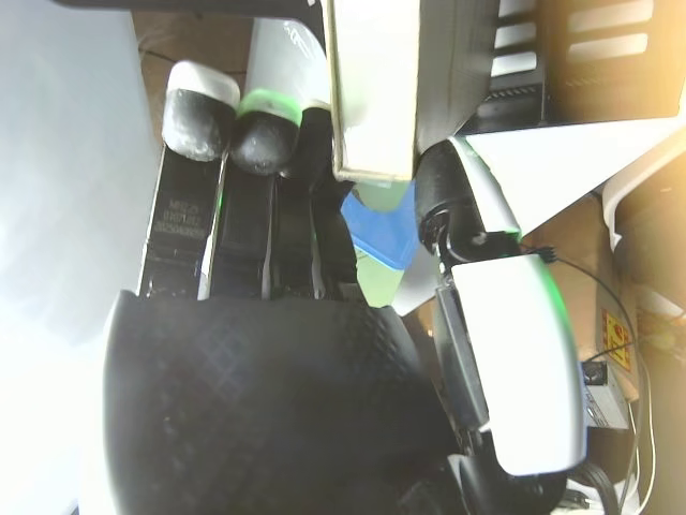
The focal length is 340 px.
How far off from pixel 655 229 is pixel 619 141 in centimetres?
44.3

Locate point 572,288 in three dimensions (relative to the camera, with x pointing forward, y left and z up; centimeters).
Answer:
(69.1, -47.4, -2.4)

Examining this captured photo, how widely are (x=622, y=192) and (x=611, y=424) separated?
0.480 meters

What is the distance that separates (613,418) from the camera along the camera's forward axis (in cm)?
62.4

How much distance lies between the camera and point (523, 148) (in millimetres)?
364

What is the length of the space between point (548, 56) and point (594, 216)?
24.37 inches

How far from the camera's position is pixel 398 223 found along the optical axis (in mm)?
369

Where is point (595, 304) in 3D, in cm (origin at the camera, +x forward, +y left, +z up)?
(64.2, -48.7, -5.3)

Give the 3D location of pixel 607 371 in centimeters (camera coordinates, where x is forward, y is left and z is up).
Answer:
(58.1, -46.6, -16.8)

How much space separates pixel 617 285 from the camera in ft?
2.259

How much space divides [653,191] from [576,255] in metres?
0.184

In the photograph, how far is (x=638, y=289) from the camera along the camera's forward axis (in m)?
0.742

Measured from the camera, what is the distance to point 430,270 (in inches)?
22.22

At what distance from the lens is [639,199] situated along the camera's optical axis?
0.655 meters

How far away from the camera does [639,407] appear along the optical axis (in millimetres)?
646

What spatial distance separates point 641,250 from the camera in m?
0.664

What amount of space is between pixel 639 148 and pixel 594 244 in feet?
1.566

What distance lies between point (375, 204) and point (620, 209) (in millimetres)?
649
